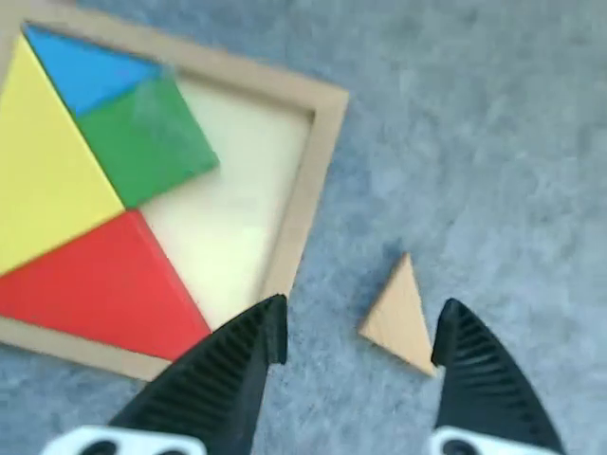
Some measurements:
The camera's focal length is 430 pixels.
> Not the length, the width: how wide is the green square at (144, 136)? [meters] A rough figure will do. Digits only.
0.03
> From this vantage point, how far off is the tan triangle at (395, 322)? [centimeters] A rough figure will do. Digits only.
15
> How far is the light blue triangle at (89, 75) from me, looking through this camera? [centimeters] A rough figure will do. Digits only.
14
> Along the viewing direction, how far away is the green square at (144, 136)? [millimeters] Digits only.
145
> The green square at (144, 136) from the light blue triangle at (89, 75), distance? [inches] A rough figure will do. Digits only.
1
